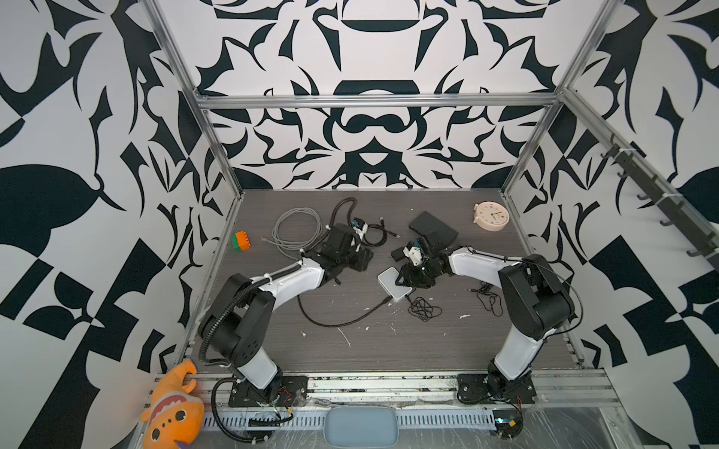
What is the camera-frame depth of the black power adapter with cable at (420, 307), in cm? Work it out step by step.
True span ≈ 11.1 cm
Edge pixels: (404, 298), (436, 316)
Span in pixels = √((436 − 404)² + (316 − 298)²) = 37 px
Focal length ≈ 280 px
Depth = focal length × true span ÷ span in pixels = 280 × 11.1 ÷ 37 = 84.0 cm
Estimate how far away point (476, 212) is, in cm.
113.7
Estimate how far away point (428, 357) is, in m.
0.816
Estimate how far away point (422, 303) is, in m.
0.916
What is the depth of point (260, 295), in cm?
47.1
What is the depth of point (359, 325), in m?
0.872
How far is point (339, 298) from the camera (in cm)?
93.0
